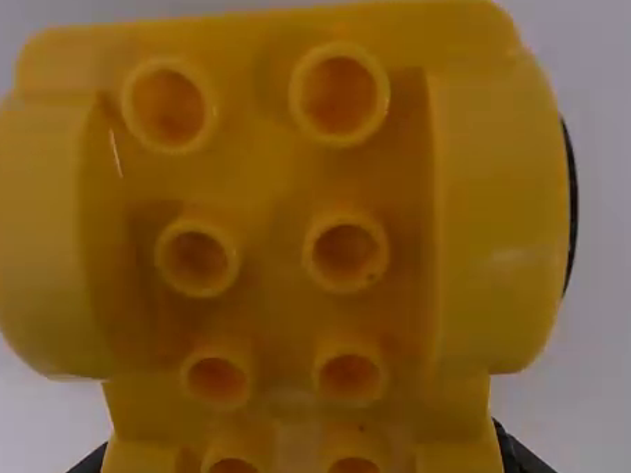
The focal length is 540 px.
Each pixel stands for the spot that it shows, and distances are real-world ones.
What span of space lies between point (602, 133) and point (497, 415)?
7.1 cm

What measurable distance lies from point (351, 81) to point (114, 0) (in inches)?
2.46

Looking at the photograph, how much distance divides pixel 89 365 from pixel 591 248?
0.328 ft

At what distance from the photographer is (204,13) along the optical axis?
0.097m

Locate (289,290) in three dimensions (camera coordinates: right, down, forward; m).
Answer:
(-0.003, 0.006, 0.064)

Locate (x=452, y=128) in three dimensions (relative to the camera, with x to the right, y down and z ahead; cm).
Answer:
(1.3, -1.0, 5.4)

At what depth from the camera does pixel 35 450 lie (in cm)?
14.7

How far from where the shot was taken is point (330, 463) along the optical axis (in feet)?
0.229

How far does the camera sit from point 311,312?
6.5 cm

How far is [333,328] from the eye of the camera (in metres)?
0.065

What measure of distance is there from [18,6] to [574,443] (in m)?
0.158

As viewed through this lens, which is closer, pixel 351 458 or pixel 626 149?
pixel 351 458

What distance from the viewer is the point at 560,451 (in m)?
0.138

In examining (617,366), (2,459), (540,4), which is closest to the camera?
(540,4)

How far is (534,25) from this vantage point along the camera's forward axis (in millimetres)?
96

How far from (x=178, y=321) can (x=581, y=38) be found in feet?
0.273

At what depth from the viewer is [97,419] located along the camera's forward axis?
5.53 inches

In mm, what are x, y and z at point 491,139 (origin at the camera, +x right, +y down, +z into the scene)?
(17, -9, 54)

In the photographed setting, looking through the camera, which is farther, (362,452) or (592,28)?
(592,28)

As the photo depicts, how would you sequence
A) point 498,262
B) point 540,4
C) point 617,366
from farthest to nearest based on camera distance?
1. point 617,366
2. point 540,4
3. point 498,262

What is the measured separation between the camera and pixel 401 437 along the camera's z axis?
0.071 metres

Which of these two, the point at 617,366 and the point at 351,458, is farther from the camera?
the point at 617,366

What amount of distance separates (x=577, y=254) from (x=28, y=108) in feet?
0.342
